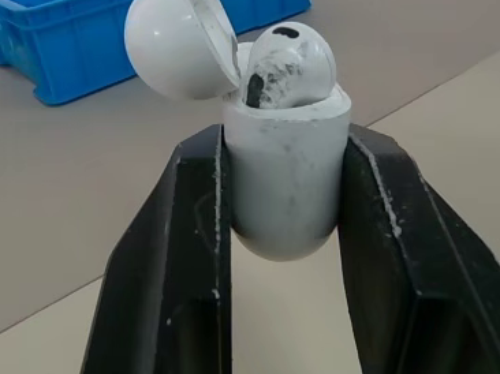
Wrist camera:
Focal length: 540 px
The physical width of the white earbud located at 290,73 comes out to 1.3 cm.
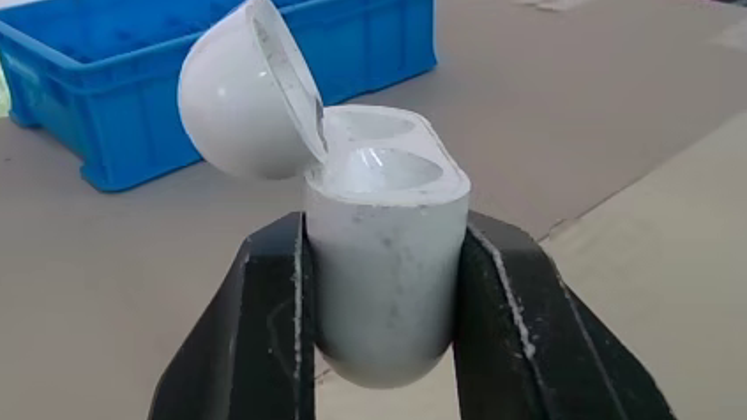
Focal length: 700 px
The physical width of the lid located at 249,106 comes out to 1.7 cm.
